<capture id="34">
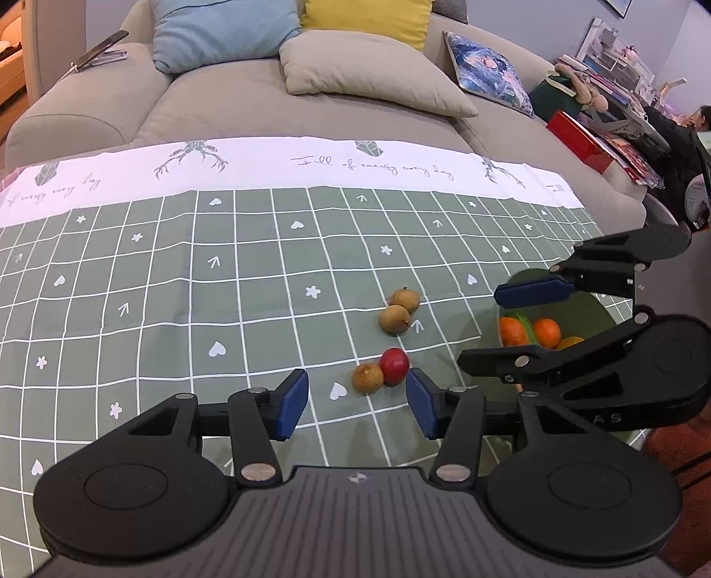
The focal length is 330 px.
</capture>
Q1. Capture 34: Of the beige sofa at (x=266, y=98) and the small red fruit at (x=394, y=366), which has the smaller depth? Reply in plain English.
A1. Of the beige sofa at (x=266, y=98) and the small red fruit at (x=394, y=366), the one in front from the camera's view is the small red fruit.

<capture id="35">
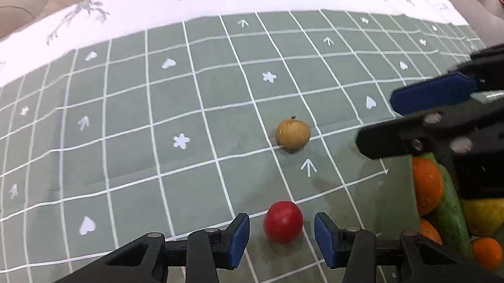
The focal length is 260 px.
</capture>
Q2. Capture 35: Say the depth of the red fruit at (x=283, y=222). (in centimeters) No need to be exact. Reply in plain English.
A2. The estimated depth of the red fruit at (x=283, y=222) from the camera is 17 centimeters.

